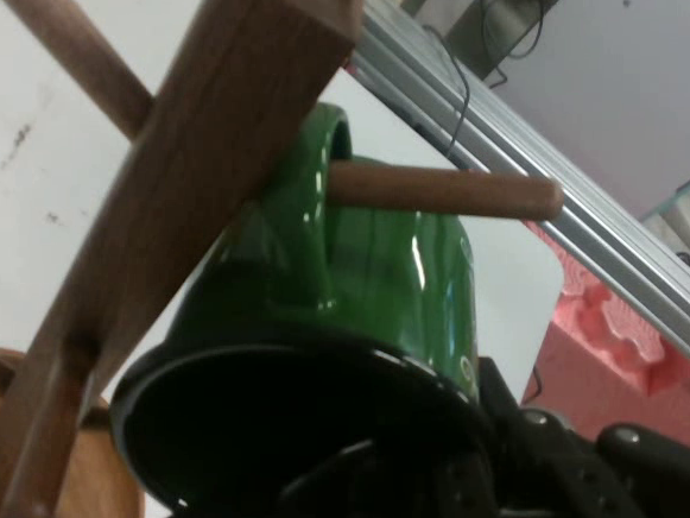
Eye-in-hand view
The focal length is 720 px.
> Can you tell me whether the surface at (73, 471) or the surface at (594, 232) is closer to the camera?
the surface at (73, 471)
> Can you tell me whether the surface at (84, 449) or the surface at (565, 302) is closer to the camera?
the surface at (84, 449)
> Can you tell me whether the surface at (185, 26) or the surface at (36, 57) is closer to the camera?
the surface at (36, 57)
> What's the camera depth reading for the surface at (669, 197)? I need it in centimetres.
100.0 cm
